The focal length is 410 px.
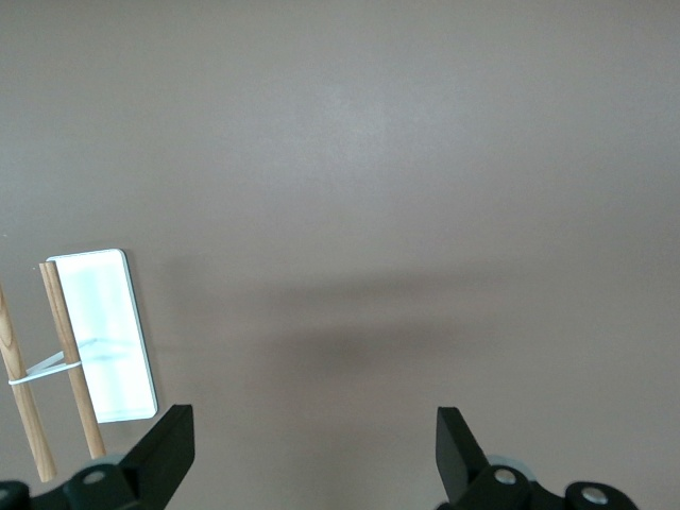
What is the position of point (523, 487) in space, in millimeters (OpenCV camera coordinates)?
(44, 55, 99)

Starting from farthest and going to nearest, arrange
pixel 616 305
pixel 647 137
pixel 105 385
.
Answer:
pixel 105 385 → pixel 616 305 → pixel 647 137

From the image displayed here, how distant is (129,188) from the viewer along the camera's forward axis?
1.727ft

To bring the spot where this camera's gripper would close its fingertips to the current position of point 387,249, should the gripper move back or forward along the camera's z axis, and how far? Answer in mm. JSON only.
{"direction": "forward", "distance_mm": 359}

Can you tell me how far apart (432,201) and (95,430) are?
1.686 feet

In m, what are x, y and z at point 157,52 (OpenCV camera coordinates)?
(-0.225, -0.251, 0.496)

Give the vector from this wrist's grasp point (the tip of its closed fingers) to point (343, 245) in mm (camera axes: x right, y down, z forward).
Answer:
(11, -80, 361)

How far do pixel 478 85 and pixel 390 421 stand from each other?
445 millimetres

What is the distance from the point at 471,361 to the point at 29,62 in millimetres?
674

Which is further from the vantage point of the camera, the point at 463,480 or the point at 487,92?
the point at 487,92

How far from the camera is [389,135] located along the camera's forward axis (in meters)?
0.499

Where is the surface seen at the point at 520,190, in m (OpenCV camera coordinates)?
(0.216, -0.084, 0.502)

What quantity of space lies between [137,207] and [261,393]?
0.297 metres

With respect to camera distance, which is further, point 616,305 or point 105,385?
point 105,385

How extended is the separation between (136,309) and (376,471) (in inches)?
15.76

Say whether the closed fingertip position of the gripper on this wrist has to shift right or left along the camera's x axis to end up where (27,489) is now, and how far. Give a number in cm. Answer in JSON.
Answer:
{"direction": "left", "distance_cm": 6.7}

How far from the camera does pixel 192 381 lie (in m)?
0.569

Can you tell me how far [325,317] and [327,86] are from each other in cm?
28.8

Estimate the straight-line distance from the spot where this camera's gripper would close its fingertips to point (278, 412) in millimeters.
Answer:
440

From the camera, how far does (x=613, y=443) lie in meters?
0.552

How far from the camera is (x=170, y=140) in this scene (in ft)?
1.684

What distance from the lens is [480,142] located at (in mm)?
495

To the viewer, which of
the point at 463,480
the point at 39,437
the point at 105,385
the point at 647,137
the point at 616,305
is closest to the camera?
the point at 463,480

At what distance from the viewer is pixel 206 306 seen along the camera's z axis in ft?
1.800

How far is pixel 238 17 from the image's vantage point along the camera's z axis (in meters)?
0.484

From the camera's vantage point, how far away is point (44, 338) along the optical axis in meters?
0.569

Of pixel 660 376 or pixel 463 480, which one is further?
pixel 660 376
